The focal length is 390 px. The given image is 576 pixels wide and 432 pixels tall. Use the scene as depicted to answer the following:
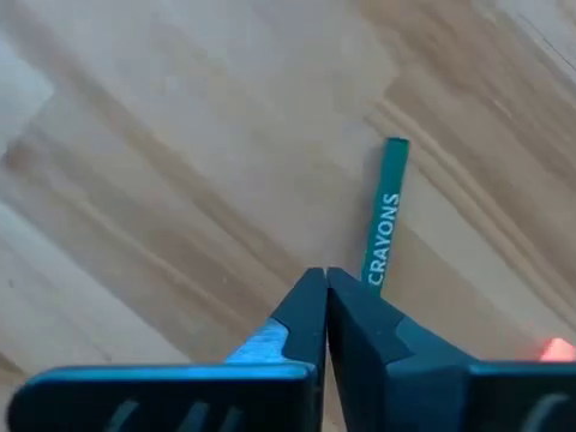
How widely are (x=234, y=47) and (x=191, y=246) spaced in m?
0.071

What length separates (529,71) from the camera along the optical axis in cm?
13.3

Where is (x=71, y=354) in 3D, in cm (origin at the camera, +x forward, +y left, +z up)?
(14.2, 8.0, -5.1)

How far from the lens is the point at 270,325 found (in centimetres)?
7.0

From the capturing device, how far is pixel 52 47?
136mm

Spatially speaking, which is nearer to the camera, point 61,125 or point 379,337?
point 379,337

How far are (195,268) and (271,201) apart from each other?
0.037m

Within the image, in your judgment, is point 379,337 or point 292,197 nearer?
point 379,337

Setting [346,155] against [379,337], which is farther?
[346,155]

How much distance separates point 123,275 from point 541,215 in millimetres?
151

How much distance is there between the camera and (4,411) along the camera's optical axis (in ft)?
0.473

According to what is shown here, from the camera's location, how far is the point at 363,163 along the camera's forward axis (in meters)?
0.136

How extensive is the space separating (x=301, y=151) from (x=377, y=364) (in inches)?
3.47

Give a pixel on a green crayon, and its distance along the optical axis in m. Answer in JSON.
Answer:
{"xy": [385, 215], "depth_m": 0.134}

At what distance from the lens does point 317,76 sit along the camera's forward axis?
134 millimetres

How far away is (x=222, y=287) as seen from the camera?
140mm

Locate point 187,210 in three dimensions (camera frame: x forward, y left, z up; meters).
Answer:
(0.138, 0.035, 0.002)

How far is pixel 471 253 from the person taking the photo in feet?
0.451
